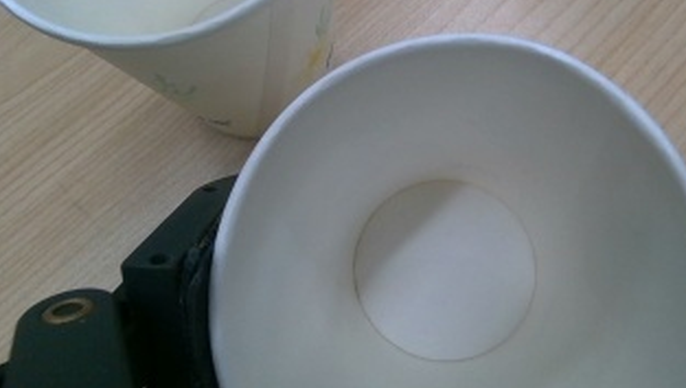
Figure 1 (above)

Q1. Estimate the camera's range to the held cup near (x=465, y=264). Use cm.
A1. 11.9

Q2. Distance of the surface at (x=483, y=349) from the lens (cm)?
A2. 11.2

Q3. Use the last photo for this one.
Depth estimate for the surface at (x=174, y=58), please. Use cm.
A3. 8.7

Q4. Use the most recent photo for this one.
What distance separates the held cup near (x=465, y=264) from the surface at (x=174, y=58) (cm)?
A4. 8.1

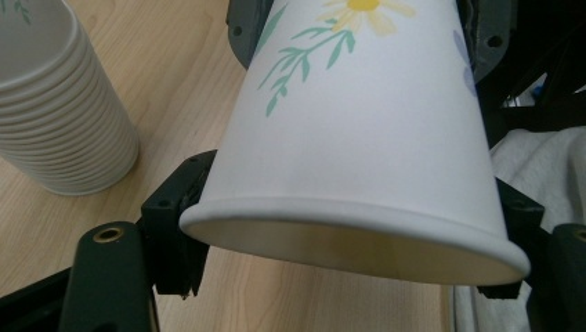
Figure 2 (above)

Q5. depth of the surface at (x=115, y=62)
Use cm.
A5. 26.8

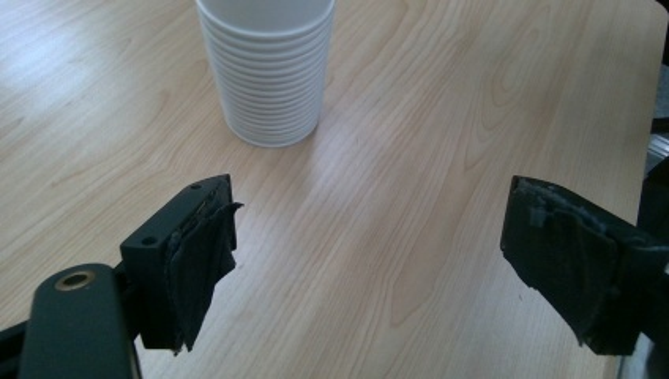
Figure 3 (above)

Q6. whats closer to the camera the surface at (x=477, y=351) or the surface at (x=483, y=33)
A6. surface at (x=477, y=351)

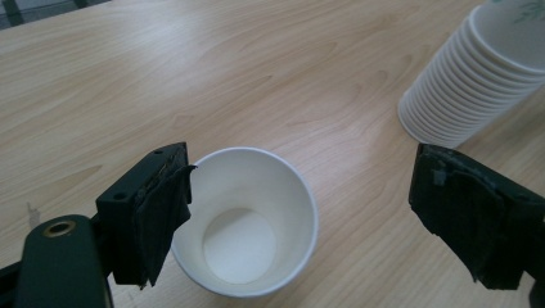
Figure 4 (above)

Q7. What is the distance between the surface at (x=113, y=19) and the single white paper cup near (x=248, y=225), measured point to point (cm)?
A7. 26.8

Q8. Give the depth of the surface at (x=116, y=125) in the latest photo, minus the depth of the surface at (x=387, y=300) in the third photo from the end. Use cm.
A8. 4.1

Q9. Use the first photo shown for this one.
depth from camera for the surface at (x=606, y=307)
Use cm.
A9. 8.2

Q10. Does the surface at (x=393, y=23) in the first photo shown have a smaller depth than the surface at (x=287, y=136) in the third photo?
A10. yes

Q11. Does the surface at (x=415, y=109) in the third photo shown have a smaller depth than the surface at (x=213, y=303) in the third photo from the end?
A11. no

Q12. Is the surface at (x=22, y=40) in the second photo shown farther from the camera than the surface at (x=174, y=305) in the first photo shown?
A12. yes

